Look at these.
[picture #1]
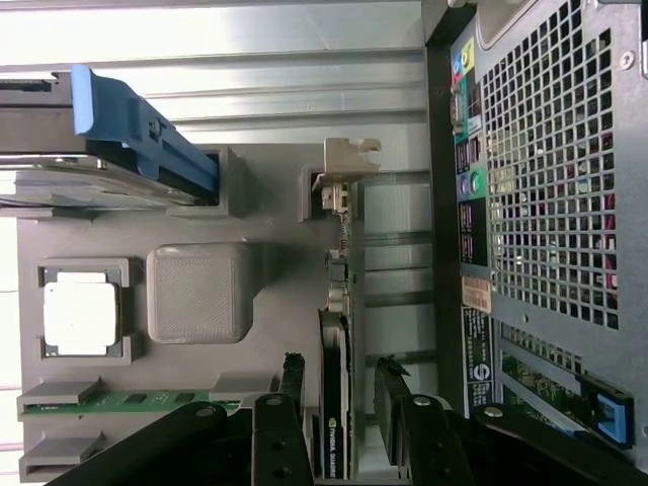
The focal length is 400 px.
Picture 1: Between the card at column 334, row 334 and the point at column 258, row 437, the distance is 3.9 inches.
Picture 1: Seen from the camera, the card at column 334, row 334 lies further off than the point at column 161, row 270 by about 2.7 inches.
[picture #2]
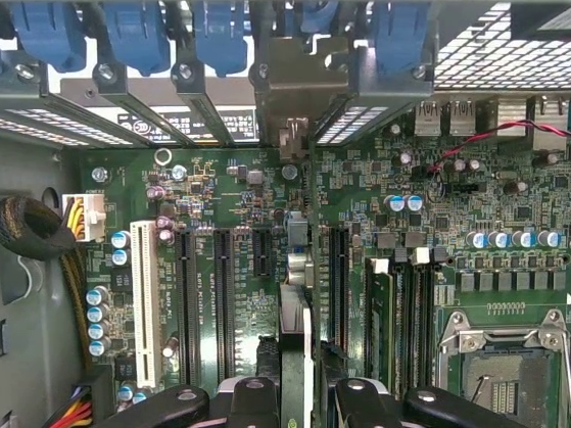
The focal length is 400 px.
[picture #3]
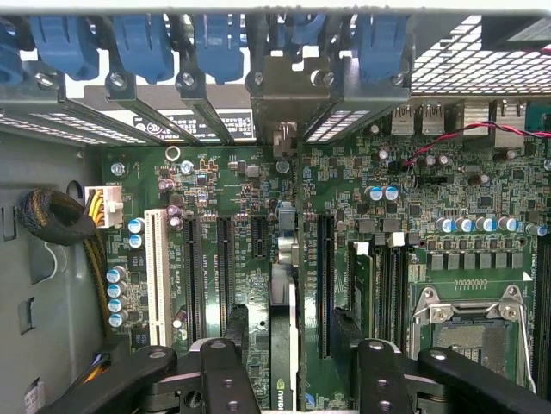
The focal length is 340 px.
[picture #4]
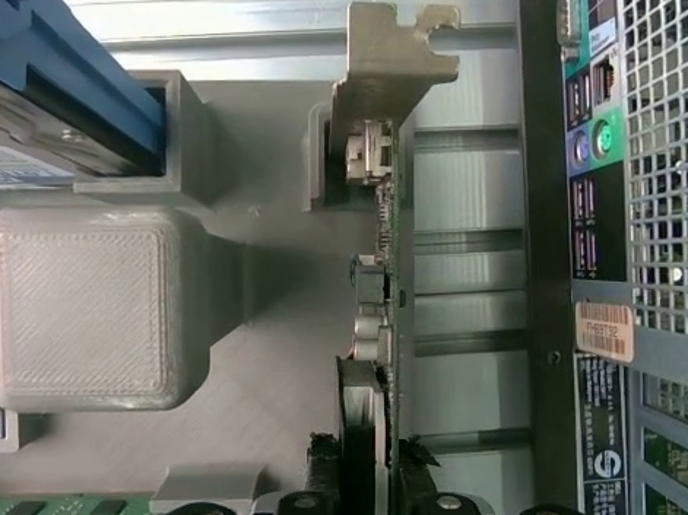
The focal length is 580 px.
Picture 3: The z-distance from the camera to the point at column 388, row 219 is 8.2 inches.
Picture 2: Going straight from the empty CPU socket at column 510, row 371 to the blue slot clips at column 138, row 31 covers 9.7 inches.
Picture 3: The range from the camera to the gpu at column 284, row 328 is 5.5 inches.
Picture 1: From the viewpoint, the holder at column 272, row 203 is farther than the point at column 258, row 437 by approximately 6.7 inches.
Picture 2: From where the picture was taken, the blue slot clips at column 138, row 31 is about 3.5 inches away.
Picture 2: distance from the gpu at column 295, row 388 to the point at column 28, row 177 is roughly 5.8 inches
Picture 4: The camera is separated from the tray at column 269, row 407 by 8.6 inches.
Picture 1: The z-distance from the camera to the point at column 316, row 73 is 10.1 inches.
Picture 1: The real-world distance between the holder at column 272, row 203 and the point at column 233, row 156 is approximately 1.6 inches.
